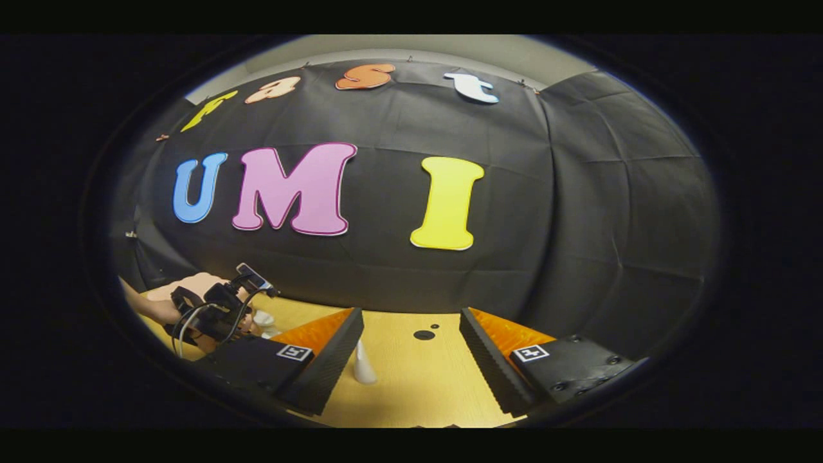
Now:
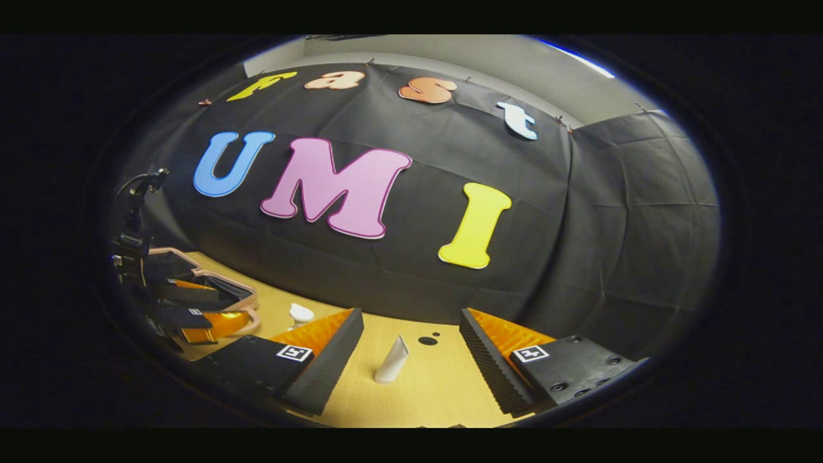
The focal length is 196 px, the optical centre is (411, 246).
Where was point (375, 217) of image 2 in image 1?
[334, 213]
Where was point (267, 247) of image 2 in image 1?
[251, 263]
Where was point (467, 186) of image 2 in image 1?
[425, 162]
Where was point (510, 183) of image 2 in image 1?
[478, 150]
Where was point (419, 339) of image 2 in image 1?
[415, 334]
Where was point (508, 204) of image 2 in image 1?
[480, 173]
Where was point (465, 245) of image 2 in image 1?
[440, 226]
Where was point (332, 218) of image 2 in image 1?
[294, 222]
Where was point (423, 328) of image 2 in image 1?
[422, 321]
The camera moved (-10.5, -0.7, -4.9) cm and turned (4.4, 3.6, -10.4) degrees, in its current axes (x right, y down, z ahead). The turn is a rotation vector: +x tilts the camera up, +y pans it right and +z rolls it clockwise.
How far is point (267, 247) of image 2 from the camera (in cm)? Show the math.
Same point in image 1: (251, 263)
Lens distortion: too large to triangulate
Depth ≈ 46.1 cm
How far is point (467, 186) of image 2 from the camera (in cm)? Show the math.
Same point in image 1: (425, 162)
Lens distortion: too large to triangulate
Depth ≈ 49.7 cm
